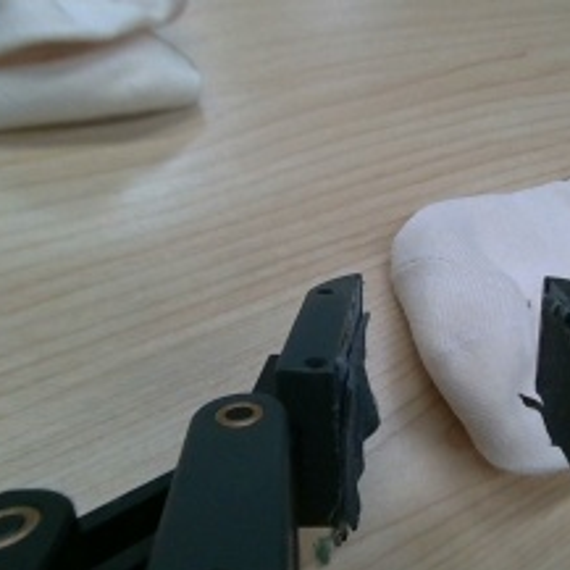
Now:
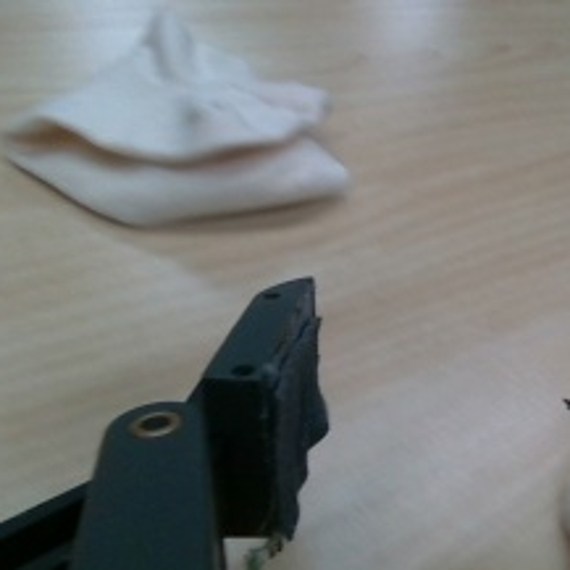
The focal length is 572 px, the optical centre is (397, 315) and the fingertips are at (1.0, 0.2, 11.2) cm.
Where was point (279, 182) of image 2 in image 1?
[112, 87]
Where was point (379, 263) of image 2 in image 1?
[235, 182]
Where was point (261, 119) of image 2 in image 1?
[88, 11]
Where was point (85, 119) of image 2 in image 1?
out of view
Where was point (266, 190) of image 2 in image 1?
[97, 97]
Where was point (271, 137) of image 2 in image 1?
[97, 32]
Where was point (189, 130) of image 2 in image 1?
out of view
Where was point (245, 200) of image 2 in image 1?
[73, 109]
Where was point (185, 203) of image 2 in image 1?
out of view
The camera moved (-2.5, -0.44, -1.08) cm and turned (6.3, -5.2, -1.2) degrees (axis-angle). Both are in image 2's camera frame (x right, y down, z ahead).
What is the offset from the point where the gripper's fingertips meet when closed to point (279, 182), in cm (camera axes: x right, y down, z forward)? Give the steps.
Same point in image 1: (112, 87)
Lens distortion: small
With the camera's turn undone = (112, 87) rotated by (-6.3, 5.2, 1.2) degrees = (187, 159)
Disparity in x = 187 − 279 = -92 px
Pixels from centre = 187 − 397 = -210 px
Depth = (focal length × move right − pixels from centre × move ahead) ÷ disparity = (572 × (-2.5) − (-210) × (-1.08)) ÷ (-92) = (-1430 − 226.8) ÷ (-92) = -1656.8 ÷ (-92) = 18.0 cm
Right of the camera = (x − centre x) × depth ÷ focal length = (279 − 397) × 18.0 ÷ 572 = -3.7 cm
Down from the camera = (y − centre y) × depth ÷ focal length = (182 − 315) × 18.0 ÷ 572 = -4.2 cm
Offset = (right, down, depth) − fingertips = (-3.7, -4.2, 18.0) − (1.0, 0.2, 11.2) = (-4.7, -4.4, 6.8) cm
Is that point where the fingertips would close? no
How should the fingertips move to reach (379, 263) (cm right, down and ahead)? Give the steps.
Same point in image 1: (235, 182)
Lens distortion: small
With the camera's turn undone = (235, 182) rotated by (-6.3, 5.2, 1.2) degrees = (294, 246)
Disparity in x = 294 − 379 = -85 px
Pixels from centre = 294 − 397 = -103 px
Depth = (focal length × move right − pixels from centre × move ahead) ÷ disparity = (572 × (-2.5) − (-103) × (-1.08)) ÷ (-85) = (-1430 − 111.24) ÷ (-85) = -1541.24 ÷ (-85) = 18.1 cm
Right of the camera = (x − centre x) × depth ÷ focal length = (379 − 397) × 18.1 ÷ 572 = -0.6 cm
Down from the camera = (y − centre y) × depth ÷ focal length = (263 − 315) × 18.1 ÷ 572 = -1.6 cm
Offset = (right, down, depth) − fingertips = (-0.6, -1.6, 18.1) − (1.0, 0.2, 11.2) = (-1.6, -1.8, 6.9) cm
Is that point where the fingertips would close? no
